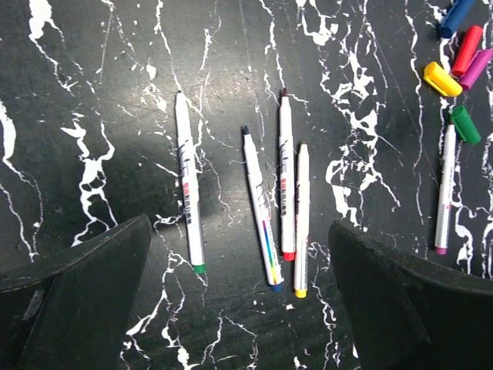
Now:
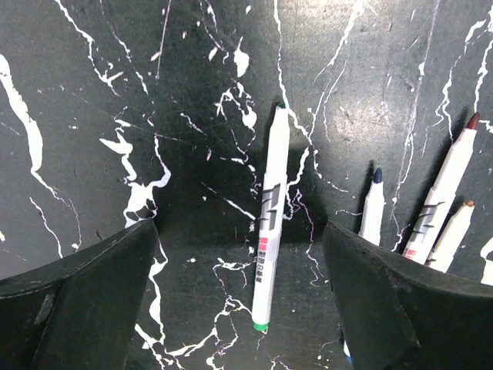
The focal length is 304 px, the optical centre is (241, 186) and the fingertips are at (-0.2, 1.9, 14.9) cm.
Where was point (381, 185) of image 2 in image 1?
[250, 137]
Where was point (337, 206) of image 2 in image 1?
[229, 158]
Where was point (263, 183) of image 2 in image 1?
[178, 147]
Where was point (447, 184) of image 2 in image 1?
[285, 129]
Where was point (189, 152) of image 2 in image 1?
[125, 130]
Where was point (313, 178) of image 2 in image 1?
[209, 140]
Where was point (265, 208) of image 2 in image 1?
[182, 163]
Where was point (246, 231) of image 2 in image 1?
[173, 187]
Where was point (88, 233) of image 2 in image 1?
[49, 209]
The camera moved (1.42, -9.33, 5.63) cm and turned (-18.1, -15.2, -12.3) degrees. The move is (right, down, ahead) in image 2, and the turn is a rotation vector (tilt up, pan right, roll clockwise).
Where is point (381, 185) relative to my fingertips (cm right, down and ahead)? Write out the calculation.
In image 1: (250, 137)
Lens distortion: small
With the camera's turn undone = (250, 137) rotated by (18.1, 15.2, 12.3) degrees = (363, 37)
Shift in y = 37 - 185 = -148 px
Pixels from centre = 37 - 186 = -149 px
Depth = (focal length · move down - pixels from centre · move ahead) / shift = (304 · (-9.33) - (-149) · 5.63) / (-148) = (-2836.32 - (-838.87)) / (-148) = -1997.45 / (-148) = 13.5 cm
Right of the camera = (x - centre x) · depth / focal length = (381 - 241) · 13.5 / 304 = 6.2 cm
Down from the camera = (y - centre y) · depth / focal length = (185 - 186) · 13.5 / 304 = 0.0 cm
From the fingertips = (right, down, depth) - fingertips = (6.2, 0.0, 13.5) - (-0.2, 1.9, 14.9) = (6.4, -1.9, -1.4) cm
Would the fingertips close on that exact spot? no
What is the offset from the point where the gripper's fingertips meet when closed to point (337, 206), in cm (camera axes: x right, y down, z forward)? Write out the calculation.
In image 1: (229, 158)
Lens distortion: small
With the camera's turn undone = (229, 158) rotated by (18.1, 15.2, 12.3) degrees = (332, 60)
Shift in y = 60 - 206 = -146 px
Pixels from centre = 60 - 186 = -126 px
Depth = (focal length · move down - pixels from centre · move ahead) / shift = (304 · (-9.33) - (-126) · 5.63) / (-146) = (-2836.32 - (-709.38)) / (-146) = -2126.94 / (-146) = 14.6 cm
Right of the camera = (x - centre x) · depth / focal length = (337 - 241) · 14.6 / 304 = 4.6 cm
Down from the camera = (y - centre y) · depth / focal length = (206 - 186) · 14.6 / 304 = 1.0 cm
From the fingertips = (right, down, depth) - fingertips = (4.6, 1.0, 14.6) - (-0.2, 1.9, 14.9) = (4.8, -0.9, -0.3) cm
Would the fingertips close on that exact spot? maybe
